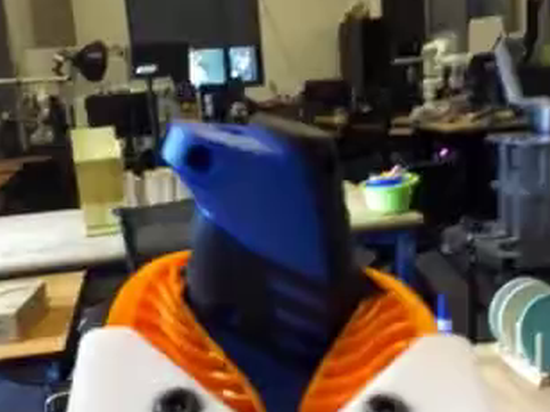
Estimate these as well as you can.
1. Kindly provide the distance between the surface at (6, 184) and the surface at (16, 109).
Approximately 1019 mm
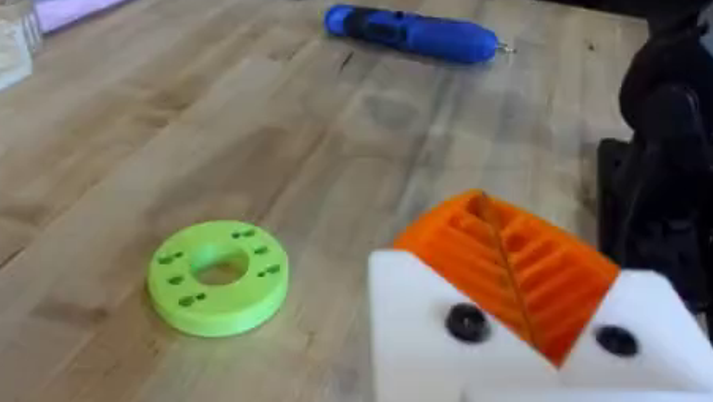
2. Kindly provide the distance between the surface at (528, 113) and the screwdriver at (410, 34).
Approximately 170 mm
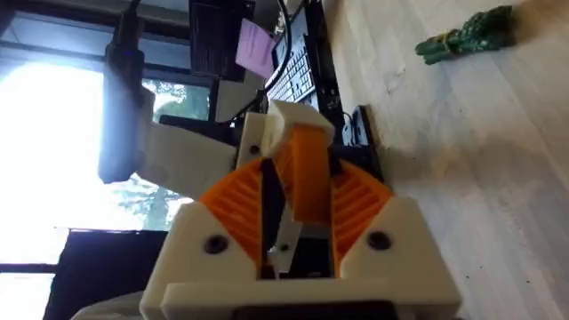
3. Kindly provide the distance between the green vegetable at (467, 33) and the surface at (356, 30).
Approximately 352 mm
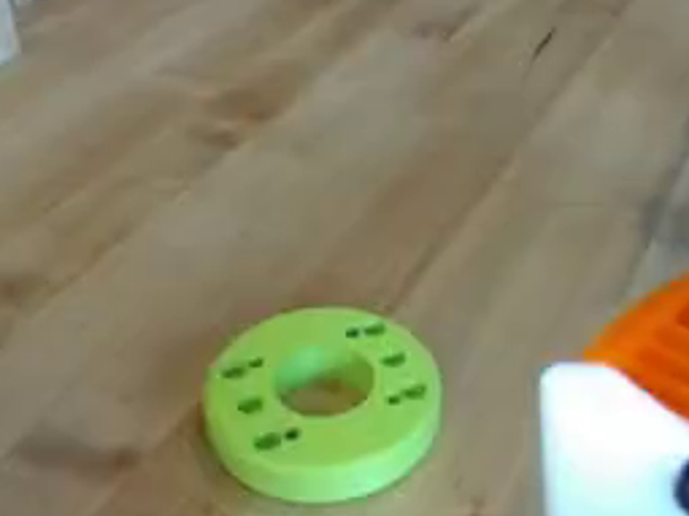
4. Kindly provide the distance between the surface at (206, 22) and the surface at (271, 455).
Approximately 398 mm
